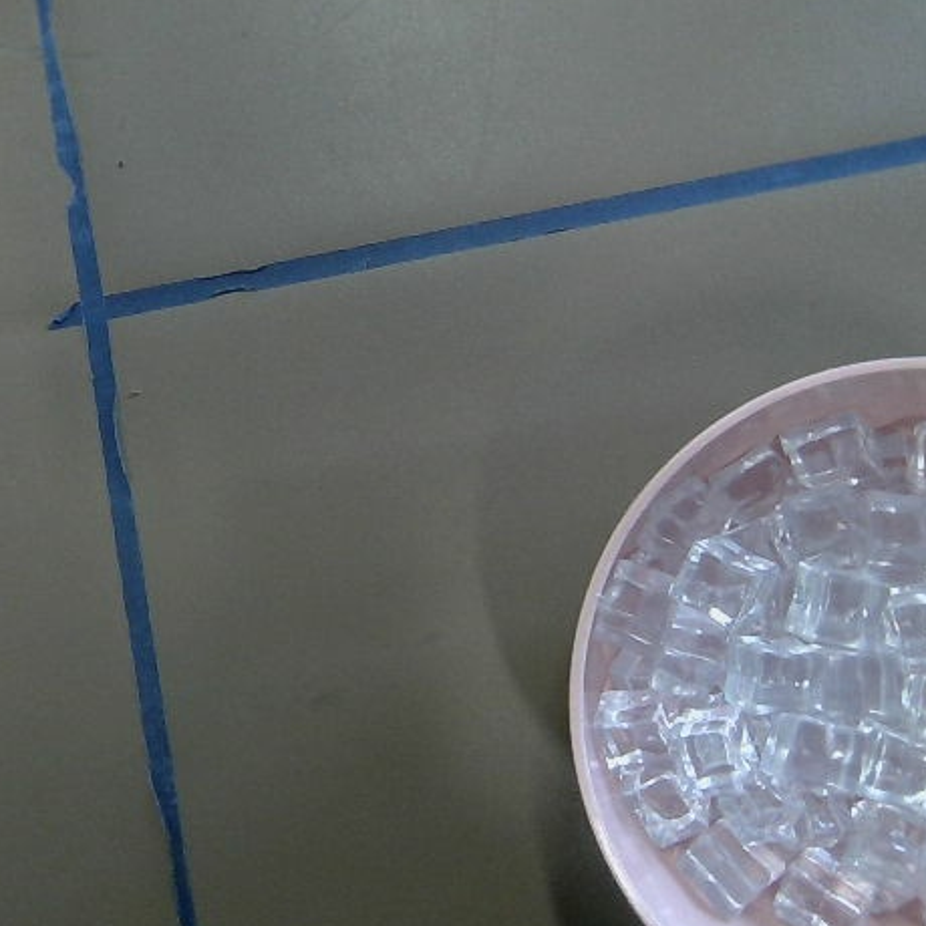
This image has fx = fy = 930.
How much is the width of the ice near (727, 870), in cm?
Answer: 2.7 centimetres
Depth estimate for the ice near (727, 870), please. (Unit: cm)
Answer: 30.7 centimetres
